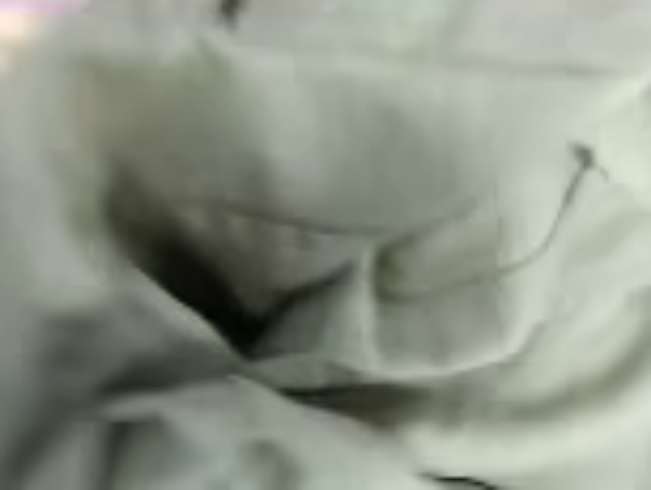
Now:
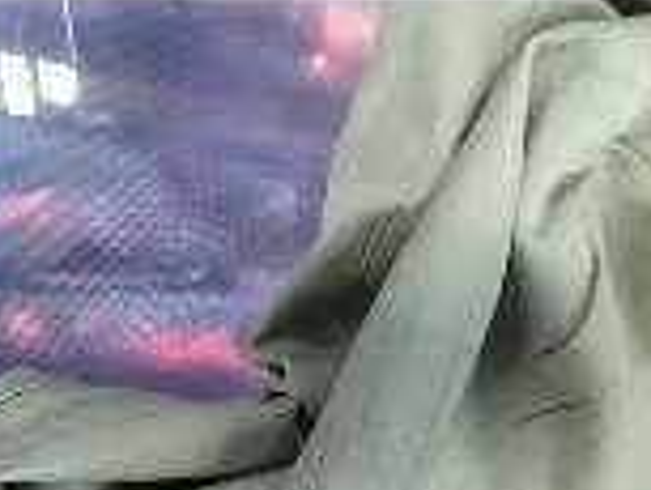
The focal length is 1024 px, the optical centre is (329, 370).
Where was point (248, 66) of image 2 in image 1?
out of view
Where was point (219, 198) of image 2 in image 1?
out of view
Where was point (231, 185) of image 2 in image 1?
out of view
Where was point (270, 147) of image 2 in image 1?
out of view
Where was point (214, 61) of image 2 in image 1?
out of view
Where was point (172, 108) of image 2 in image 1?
out of view
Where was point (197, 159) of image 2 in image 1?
out of view
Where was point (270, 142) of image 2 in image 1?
out of view
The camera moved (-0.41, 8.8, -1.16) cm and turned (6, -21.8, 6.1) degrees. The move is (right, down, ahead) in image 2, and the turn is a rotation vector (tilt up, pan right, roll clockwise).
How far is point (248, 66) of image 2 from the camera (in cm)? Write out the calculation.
In image 1: out of view, so can't triangulate
Depth ~ 23.1 cm
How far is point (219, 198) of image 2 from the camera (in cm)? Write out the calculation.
In image 1: out of view, so can't triangulate
Depth ~ 24.2 cm
